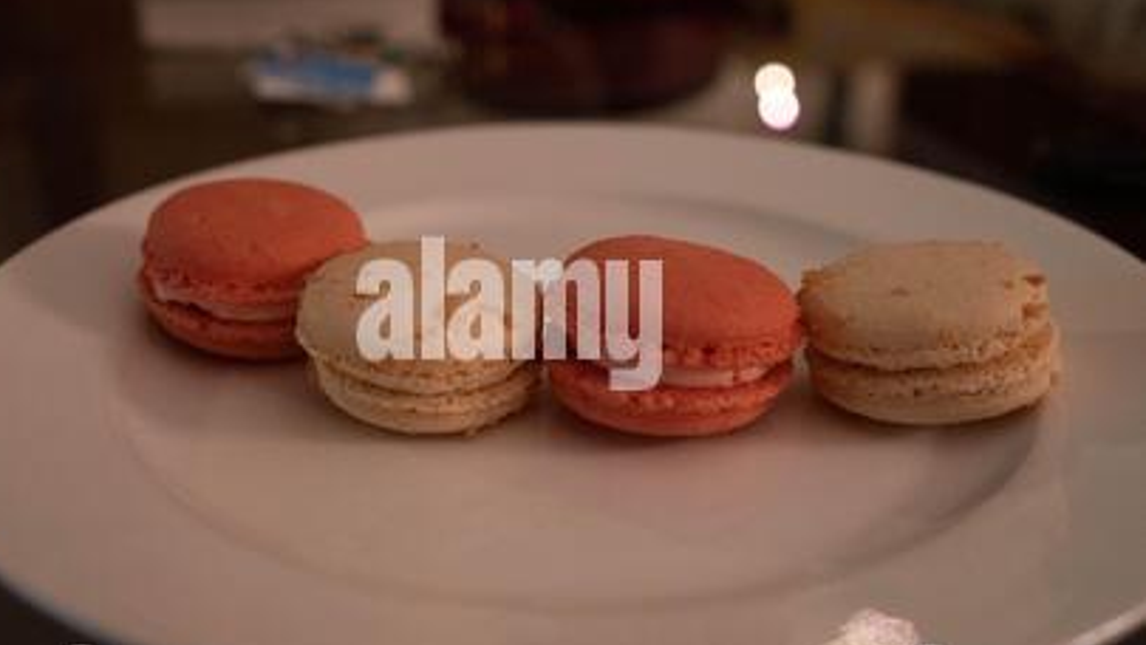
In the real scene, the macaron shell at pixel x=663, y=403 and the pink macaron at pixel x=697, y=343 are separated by 1.3 centimetres, point to point.
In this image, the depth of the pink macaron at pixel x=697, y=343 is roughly 35.8 centimetres.
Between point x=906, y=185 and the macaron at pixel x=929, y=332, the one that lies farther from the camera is point x=906, y=185.
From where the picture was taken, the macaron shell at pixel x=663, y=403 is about 36.2 centimetres away.
